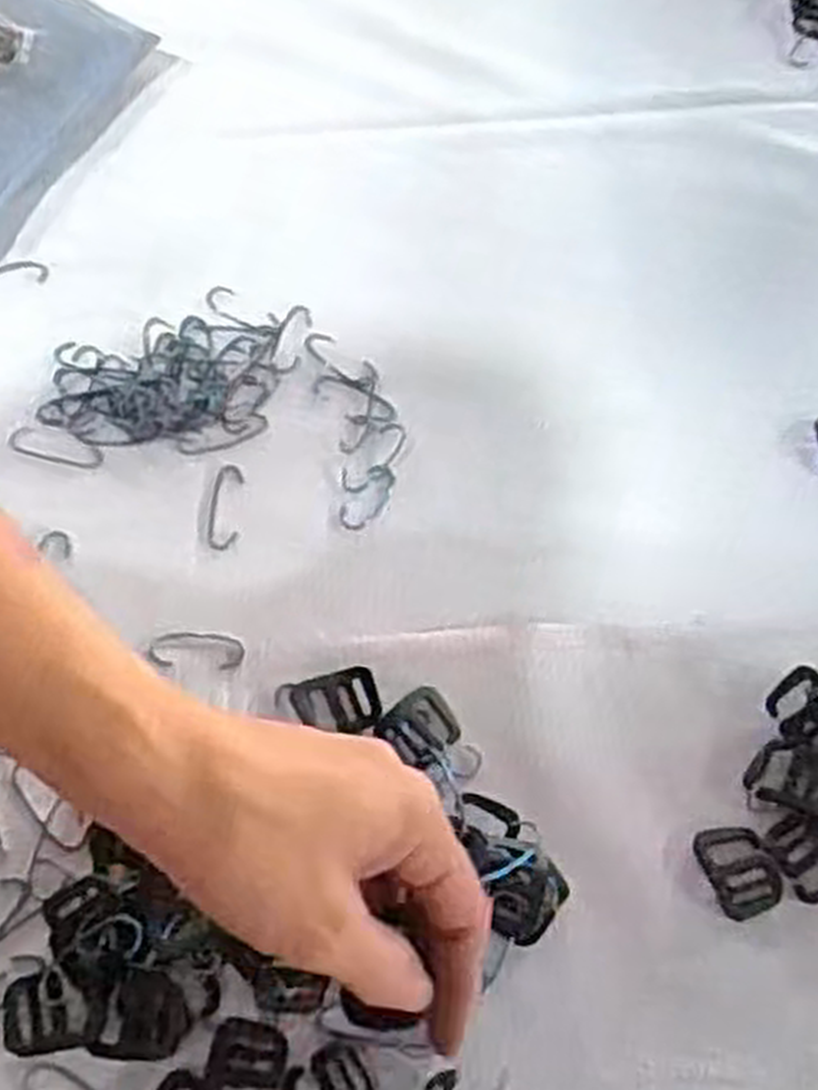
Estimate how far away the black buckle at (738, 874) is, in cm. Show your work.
Edges: (715, 827), (759, 915)
Real size: about 3.6 cm
Apparent size = sqrt((759 - 715)^2 + (915 - 827)^2) = 98 px
Focal length: about 1150 px
Distance from the camera = focal length * real size / apparent size = 1150 * 3.6 / 98 = 42.2 cm
